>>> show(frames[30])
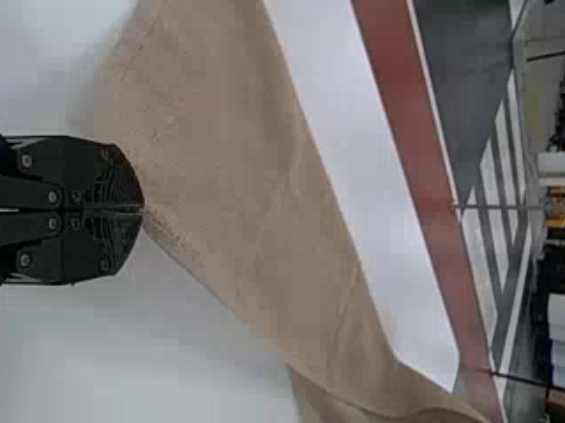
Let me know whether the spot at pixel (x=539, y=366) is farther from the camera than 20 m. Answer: no
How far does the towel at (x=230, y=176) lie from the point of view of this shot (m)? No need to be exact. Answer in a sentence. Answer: Seen from the camera, the towel at (x=230, y=176) lies at a depth of 0.3 m.
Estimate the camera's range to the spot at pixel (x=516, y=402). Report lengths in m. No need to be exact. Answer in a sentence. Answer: From where the picture was taken, the spot at pixel (x=516, y=402) is about 5.8 m away.
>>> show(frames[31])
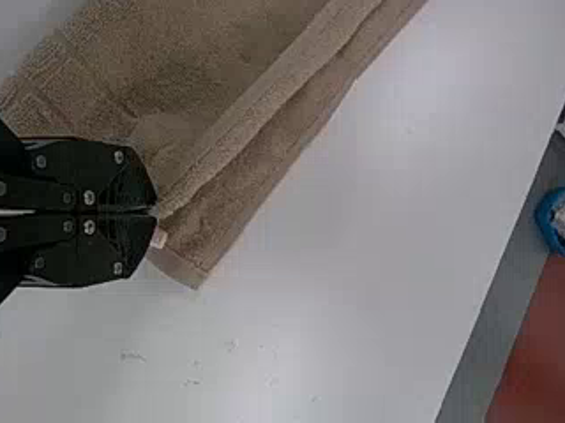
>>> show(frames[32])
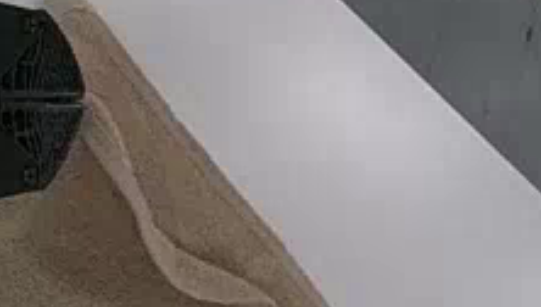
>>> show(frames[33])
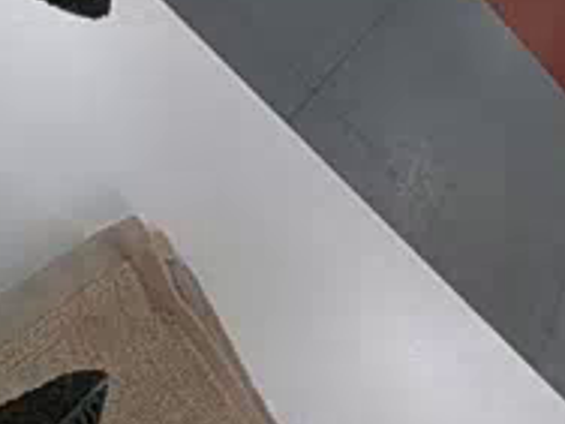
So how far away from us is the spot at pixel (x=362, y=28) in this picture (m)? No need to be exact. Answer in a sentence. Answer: The spot at pixel (x=362, y=28) appears at a camera distance of 1.6 m.
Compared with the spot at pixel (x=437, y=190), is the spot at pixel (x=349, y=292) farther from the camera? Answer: no
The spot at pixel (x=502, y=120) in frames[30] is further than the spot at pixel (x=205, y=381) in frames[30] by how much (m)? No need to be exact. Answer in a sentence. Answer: Taking the spot at pixel (x=205, y=381) in frames[30] as the reference, the spot at pixel (x=502, y=120) in frames[30] is farther away by 4.8 m.
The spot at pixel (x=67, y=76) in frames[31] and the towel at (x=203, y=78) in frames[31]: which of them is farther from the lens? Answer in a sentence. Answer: Of the spot at pixel (x=67, y=76) in frames[31] and the towel at (x=203, y=78) in frames[31], the more remote from the camera is the towel at (x=203, y=78) in frames[31].
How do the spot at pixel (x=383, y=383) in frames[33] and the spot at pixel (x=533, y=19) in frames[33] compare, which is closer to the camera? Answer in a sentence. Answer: The nearer to the camera, of the spot at pixel (x=383, y=383) in frames[33] and the spot at pixel (x=533, y=19) in frames[33], is the spot at pixel (x=383, y=383) in frames[33].
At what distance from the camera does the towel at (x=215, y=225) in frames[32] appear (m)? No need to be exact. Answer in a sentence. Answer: The image puts the towel at (x=215, y=225) in frames[32] at a depth of 0.3 m.
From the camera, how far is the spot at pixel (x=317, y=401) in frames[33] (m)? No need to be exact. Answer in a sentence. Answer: The spot at pixel (x=317, y=401) in frames[33] has a depth from the camera of 0.3 m.
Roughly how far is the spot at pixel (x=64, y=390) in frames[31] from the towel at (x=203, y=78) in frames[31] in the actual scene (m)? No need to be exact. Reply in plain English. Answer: Straight-line distance, the spot at pixel (x=64, y=390) in frames[31] to the towel at (x=203, y=78) in frames[31]: 0.2 m.
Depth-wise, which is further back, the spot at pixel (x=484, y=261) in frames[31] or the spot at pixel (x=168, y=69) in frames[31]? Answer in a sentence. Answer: Comparing the spot at pixel (x=484, y=261) in frames[31] with the spot at pixel (x=168, y=69) in frames[31], the object at greater depth is the spot at pixel (x=484, y=261) in frames[31].
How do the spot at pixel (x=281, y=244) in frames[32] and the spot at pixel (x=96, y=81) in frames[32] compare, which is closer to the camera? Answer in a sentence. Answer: Checking the spot at pixel (x=281, y=244) in frames[32] against the spot at pixel (x=96, y=81) in frames[32], the one with less depth is the spot at pixel (x=96, y=81) in frames[32].
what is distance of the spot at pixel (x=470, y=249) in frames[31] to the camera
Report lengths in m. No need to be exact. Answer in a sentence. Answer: The image puts the spot at pixel (x=470, y=249) in frames[31] at a depth of 0.4 m.
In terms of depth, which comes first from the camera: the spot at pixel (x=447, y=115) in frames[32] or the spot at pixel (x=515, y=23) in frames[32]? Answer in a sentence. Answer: When the spot at pixel (x=447, y=115) in frames[32] and the spot at pixel (x=515, y=23) in frames[32] are compared by distance to the camera, the closer is the spot at pixel (x=447, y=115) in frames[32].
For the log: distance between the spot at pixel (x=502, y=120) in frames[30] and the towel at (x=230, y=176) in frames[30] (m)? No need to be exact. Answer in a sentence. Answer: In the real scene, the spot at pixel (x=502, y=120) in frames[30] and the towel at (x=230, y=176) in frames[30] are separated by 5.7 m, point to point.
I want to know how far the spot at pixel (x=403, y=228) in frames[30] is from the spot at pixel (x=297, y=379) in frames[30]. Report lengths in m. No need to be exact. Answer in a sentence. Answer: The Euclidean distance from the spot at pixel (x=403, y=228) in frames[30] to the spot at pixel (x=297, y=379) in frames[30] measures 0.3 m.
